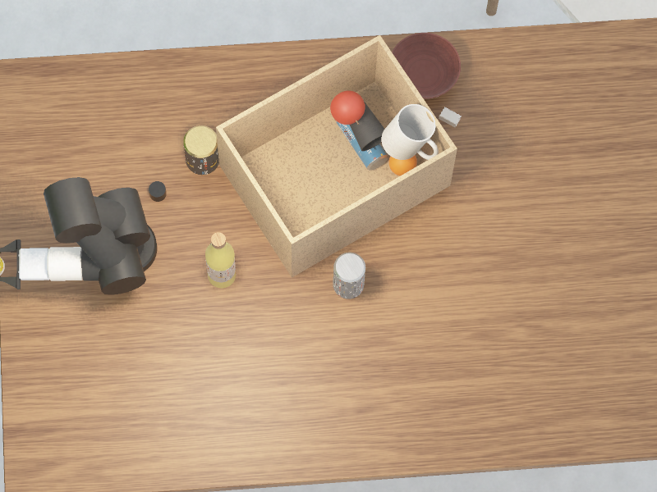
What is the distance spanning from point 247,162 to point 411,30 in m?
1.242

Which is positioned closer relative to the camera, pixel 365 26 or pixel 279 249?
pixel 279 249

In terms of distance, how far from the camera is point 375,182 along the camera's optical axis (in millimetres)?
4892

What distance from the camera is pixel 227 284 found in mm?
4795

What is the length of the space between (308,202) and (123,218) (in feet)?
1.510

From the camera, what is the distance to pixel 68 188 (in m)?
4.494

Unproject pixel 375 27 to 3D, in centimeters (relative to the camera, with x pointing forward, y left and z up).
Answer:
(601.6, -12.5, 57.9)

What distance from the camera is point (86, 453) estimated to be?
469.3cm

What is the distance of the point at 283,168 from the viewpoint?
16.075ft

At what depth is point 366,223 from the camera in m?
4.787

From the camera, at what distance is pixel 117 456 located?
4.692m

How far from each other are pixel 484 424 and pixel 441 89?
750 mm

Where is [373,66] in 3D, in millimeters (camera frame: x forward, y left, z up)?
(4882, -96, 385)

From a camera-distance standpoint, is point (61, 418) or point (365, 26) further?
point (365, 26)

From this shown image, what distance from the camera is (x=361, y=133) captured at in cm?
480.7

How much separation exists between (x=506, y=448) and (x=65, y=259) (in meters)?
0.990
